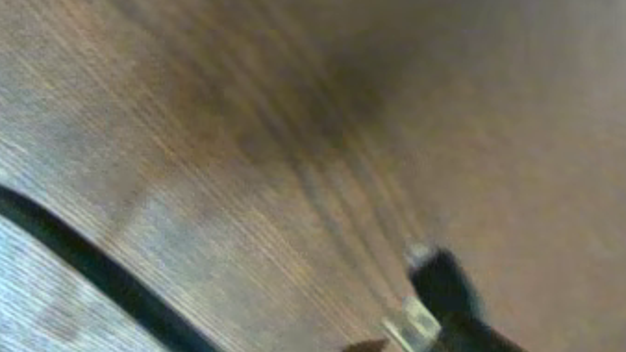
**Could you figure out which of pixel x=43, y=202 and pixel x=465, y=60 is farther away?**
pixel x=465, y=60

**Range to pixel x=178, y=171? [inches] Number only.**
8.1

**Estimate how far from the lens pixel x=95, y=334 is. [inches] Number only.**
9.0

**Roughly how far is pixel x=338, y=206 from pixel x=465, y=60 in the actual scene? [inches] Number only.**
3.1

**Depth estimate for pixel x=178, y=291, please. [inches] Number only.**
9.4

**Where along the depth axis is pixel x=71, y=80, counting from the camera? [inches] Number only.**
6.5

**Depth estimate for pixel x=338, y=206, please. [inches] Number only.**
10.2

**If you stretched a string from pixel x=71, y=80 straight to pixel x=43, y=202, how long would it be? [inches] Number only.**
1.7

